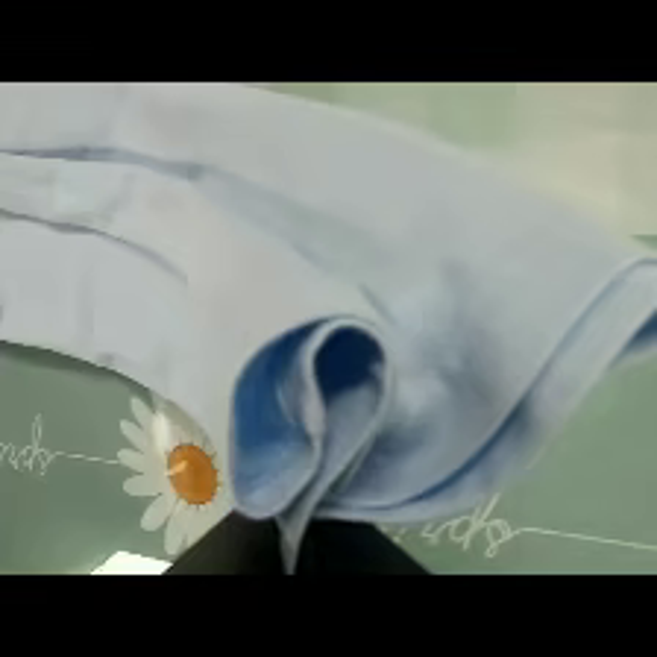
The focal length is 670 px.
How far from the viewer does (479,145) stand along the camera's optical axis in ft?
0.98

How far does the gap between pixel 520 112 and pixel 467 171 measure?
32 millimetres

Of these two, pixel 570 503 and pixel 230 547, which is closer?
pixel 230 547

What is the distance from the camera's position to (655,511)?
29.0 centimetres

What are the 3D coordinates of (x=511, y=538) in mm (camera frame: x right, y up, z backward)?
(109, -83, -324)

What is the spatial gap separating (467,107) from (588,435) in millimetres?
154

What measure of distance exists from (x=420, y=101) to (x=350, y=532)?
223 millimetres

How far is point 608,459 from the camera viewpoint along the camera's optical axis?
295mm

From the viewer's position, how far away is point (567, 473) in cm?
30.5

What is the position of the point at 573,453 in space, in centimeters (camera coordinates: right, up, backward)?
(12.9, -3.9, -30.2)

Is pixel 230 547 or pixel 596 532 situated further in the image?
pixel 596 532

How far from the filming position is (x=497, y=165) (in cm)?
29.8

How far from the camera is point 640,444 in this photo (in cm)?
28.7

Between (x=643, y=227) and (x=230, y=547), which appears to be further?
(x=643, y=227)

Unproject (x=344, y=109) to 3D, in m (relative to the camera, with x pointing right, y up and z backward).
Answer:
(0.029, 0.124, -0.327)

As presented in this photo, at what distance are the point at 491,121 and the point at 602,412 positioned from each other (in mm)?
135

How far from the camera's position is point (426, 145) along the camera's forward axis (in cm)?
31.1

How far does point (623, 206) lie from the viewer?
274mm

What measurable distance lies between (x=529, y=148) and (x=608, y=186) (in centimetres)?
3.6

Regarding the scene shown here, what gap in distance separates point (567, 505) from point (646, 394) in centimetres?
6.2

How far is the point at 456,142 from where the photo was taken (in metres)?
0.30
